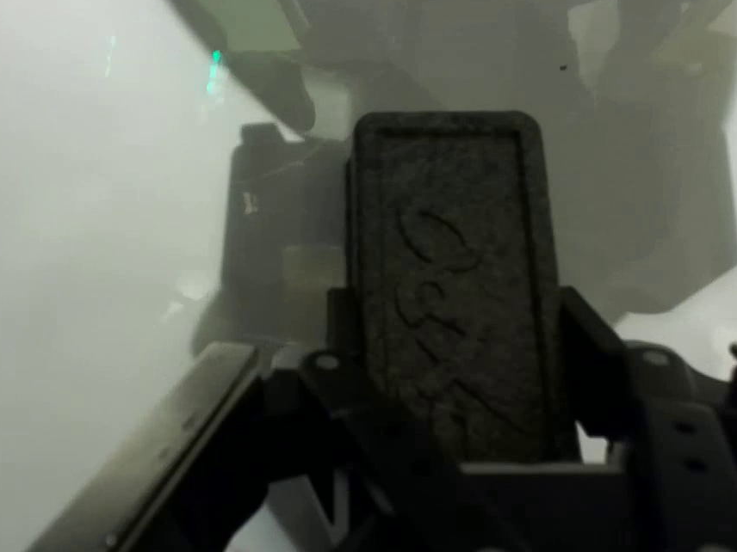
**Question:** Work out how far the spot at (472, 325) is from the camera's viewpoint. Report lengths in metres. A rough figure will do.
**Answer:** That's 0.15 metres.

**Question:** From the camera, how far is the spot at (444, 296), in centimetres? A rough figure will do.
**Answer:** Around 16 centimetres.

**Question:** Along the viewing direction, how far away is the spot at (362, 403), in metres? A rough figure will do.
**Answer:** Somewhere near 0.10 metres.

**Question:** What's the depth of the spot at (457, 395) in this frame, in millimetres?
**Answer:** Approximately 148 millimetres.

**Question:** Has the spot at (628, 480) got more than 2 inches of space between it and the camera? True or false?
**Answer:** true

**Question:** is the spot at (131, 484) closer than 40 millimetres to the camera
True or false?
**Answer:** false

